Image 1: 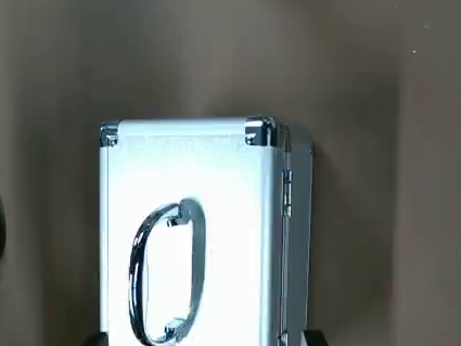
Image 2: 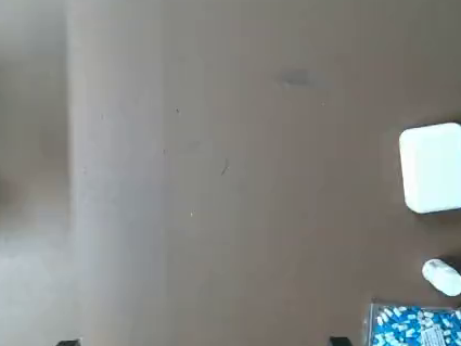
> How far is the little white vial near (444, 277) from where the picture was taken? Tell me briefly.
Approximately 51.9 cm.
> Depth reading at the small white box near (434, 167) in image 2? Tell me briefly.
Approximately 51.7 cm.
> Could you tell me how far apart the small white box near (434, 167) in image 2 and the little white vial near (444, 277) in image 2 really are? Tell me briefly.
~13.9 cm
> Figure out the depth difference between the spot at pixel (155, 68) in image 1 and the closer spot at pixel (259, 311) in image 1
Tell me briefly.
Close to 20.6 cm.
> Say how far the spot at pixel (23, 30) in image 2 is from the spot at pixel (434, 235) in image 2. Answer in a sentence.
They're about 61.4 cm apart.
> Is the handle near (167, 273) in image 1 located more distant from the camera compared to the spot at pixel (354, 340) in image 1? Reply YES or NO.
NO
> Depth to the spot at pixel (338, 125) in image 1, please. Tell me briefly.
43.8 cm from the camera.
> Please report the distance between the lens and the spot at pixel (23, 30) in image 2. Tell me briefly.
Somewhere near 56.3 cm.
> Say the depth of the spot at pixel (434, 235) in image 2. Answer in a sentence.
It's roughly 56.1 cm from the lens.
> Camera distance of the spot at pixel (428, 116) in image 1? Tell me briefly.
Close to 40.7 cm.
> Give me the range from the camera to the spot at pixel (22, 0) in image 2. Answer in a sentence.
The spot at pixel (22, 0) in image 2 sits about 56.0 cm away.
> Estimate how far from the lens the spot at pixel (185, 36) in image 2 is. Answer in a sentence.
The spot at pixel (185, 36) in image 2 sits about 55.3 cm away.
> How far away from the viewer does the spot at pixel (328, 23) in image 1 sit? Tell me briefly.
44.4 cm, roughly.
